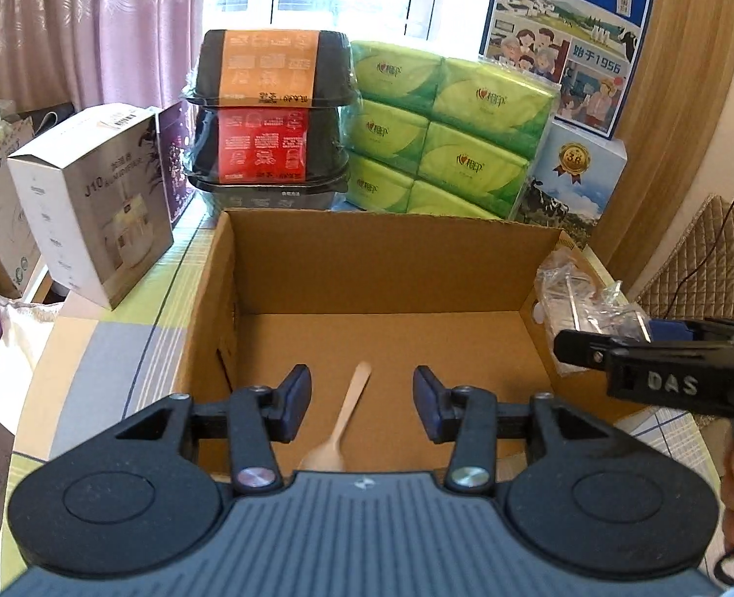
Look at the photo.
The actual distance between the spoon @ x=340, y=431 and the carton @ x=90, y=208 is close to 0.307 metres.
The cardboard box @ x=371, y=262 is at a depth of 0.337 metres.
The camera sees the carton @ x=90, y=208 at a depth of 0.260 metres.
